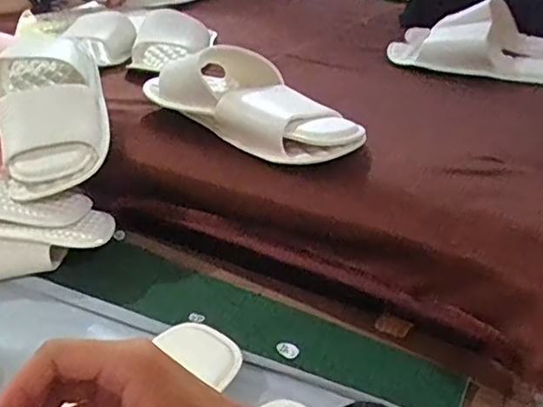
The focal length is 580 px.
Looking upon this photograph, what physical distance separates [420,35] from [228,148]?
47.8cm

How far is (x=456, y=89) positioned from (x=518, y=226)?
37.7 cm

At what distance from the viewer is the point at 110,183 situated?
0.62 m

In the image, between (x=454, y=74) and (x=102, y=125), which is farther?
(x=454, y=74)

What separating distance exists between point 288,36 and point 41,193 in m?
0.61

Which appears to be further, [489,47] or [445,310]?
[489,47]

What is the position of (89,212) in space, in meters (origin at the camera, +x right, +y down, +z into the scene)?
(-0.177, 0.009, 0.562)

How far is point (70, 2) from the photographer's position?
1099 mm

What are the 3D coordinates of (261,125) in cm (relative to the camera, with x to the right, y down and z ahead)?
(-0.9, -7.0, 51.2)

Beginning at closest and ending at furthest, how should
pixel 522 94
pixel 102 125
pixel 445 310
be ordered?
pixel 445 310
pixel 102 125
pixel 522 94

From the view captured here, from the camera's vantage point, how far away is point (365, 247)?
45.8cm

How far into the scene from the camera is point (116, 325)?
18.98 inches

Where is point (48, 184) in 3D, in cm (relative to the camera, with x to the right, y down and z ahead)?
(-20.5, -1.7, 53.0)

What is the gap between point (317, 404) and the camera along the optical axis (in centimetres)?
42.0

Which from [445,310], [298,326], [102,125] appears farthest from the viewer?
[102,125]

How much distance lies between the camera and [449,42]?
0.77 metres

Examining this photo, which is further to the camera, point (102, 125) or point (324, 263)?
point (102, 125)

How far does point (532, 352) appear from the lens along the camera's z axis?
0.39 meters

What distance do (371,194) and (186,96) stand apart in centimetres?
20.0

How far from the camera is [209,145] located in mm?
560

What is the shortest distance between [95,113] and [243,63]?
15.6cm

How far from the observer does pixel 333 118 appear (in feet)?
1.72

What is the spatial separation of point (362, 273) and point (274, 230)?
0.09 metres
